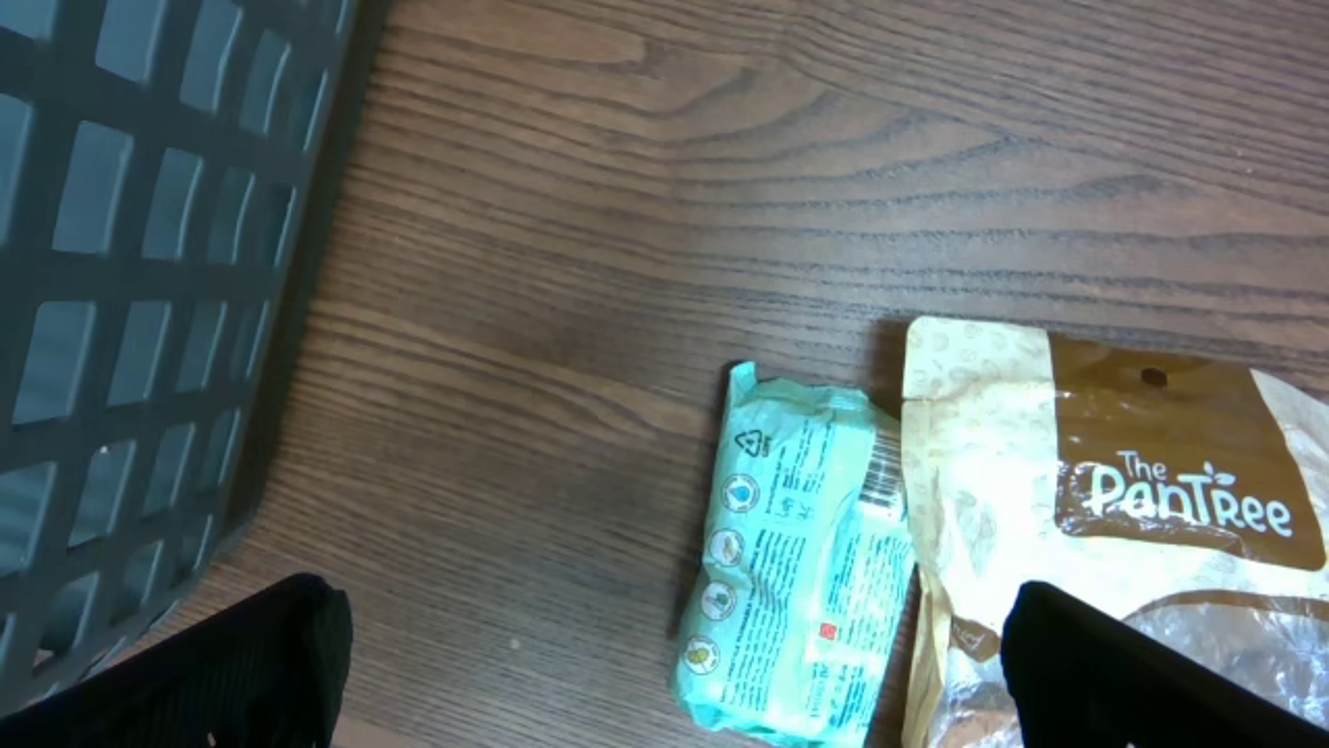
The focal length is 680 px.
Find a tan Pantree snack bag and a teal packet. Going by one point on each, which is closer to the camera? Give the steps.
Tan Pantree snack bag: pixel (1118, 468), depth: about 19.3 cm
Teal packet: pixel (796, 605), depth: about 22.6 cm
Compare the depths: 19.3 < 22.6
Answer: tan Pantree snack bag
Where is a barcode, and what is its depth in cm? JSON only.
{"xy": [879, 491], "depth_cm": 22.7}
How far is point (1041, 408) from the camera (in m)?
0.200
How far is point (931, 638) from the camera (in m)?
0.234
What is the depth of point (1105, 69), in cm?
23.1
